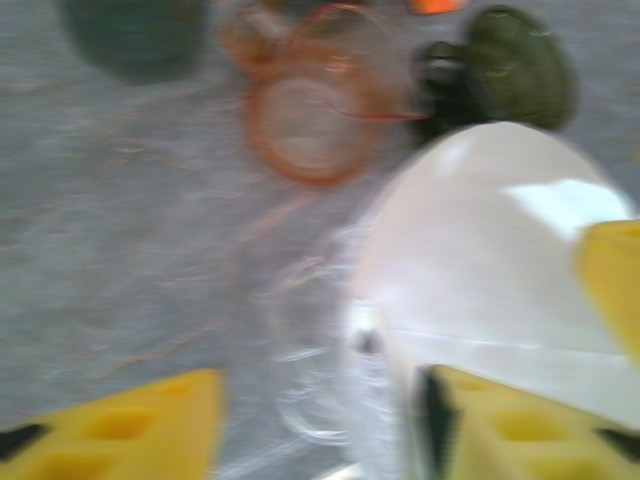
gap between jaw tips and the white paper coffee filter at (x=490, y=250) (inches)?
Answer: About 2.9 inches.
